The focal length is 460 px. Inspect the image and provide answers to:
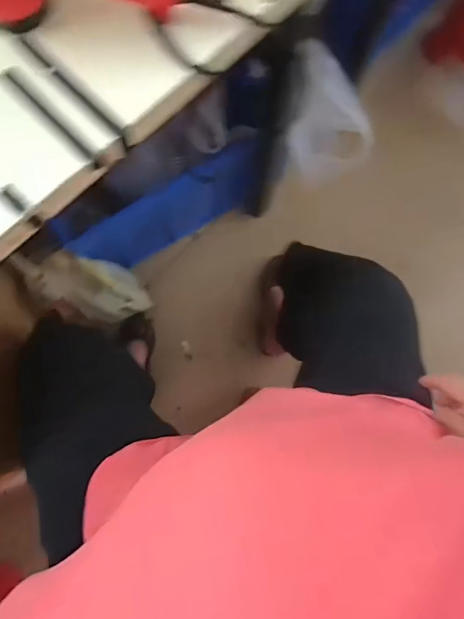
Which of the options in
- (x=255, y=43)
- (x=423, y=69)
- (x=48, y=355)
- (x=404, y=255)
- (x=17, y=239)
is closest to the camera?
(x=17, y=239)

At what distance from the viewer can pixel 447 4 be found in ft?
3.924

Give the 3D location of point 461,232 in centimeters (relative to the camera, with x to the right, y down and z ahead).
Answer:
(82.9, -28.6, 164.0)

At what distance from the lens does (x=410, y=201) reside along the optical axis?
5.694 feet

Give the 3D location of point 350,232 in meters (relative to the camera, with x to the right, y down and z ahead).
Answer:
(0.531, -0.357, 2.038)

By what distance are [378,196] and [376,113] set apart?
1.178 feet

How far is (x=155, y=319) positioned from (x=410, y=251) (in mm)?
1210

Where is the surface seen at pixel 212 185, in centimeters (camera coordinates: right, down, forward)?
(-4.4, -28.1, 99.8)

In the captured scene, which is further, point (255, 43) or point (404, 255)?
point (404, 255)

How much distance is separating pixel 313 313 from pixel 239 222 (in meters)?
0.441

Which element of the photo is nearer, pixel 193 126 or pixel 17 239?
pixel 17 239

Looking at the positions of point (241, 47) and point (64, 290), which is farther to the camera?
point (64, 290)

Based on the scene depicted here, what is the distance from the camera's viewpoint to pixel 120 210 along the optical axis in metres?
0.974

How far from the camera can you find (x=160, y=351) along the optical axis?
108.8 centimetres

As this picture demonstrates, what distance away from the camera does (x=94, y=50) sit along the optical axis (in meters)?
0.402

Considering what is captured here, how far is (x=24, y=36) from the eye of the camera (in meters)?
0.402

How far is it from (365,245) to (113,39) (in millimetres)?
1752

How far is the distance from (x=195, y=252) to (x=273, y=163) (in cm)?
33.5

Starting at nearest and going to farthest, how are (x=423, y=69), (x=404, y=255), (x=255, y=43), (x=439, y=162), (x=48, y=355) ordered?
(x=255, y=43) → (x=48, y=355) → (x=423, y=69) → (x=439, y=162) → (x=404, y=255)

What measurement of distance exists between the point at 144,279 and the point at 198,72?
70.1 centimetres

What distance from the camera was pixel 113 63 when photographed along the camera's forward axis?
39.9 centimetres

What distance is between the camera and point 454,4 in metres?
1.185

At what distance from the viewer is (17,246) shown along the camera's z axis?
1.266ft
